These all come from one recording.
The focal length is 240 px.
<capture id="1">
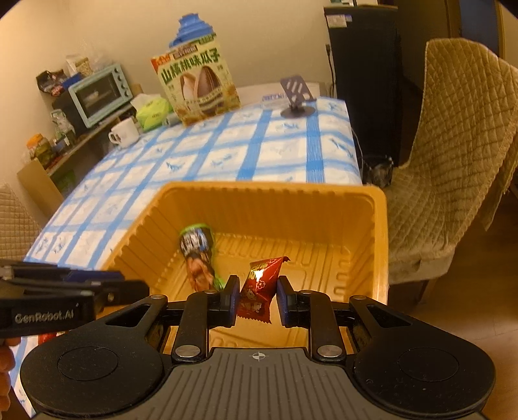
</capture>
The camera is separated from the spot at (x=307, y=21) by 87 centimetres.
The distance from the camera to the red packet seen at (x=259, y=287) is 13 centimetres.
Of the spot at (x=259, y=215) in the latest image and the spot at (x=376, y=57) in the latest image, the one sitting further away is the spot at (x=376, y=57) in the latest image.
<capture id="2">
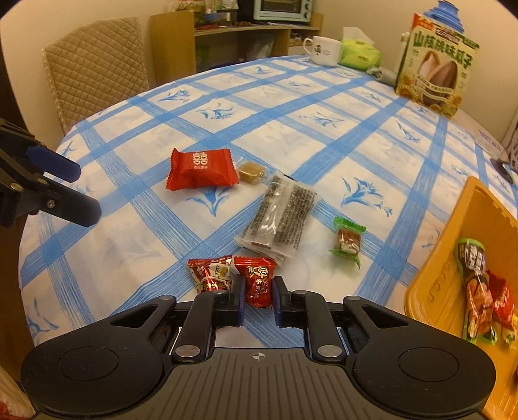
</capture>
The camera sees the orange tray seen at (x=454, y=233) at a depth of 13 centimetres.
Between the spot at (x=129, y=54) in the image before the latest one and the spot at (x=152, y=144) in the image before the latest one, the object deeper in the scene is the spot at (x=129, y=54) in the image before the latest one.
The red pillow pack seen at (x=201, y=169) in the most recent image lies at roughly 22 centimetres from the camera.
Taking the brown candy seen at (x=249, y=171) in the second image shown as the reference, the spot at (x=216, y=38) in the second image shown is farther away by 88 centimetres.
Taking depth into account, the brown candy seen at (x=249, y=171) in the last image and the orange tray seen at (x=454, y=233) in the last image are 19 centimetres apart.
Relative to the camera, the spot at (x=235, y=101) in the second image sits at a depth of 37 centimetres.
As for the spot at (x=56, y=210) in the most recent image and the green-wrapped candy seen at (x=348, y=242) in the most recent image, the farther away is the green-wrapped candy seen at (x=348, y=242) in the most recent image.
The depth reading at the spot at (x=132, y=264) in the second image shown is 18 centimetres.
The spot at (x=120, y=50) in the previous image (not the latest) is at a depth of 108 centimetres.
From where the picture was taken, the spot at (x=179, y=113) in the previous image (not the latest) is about 64 centimetres away.
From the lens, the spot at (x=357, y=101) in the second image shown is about 41 centimetres away.
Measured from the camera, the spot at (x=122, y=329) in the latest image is 6 centimetres away.
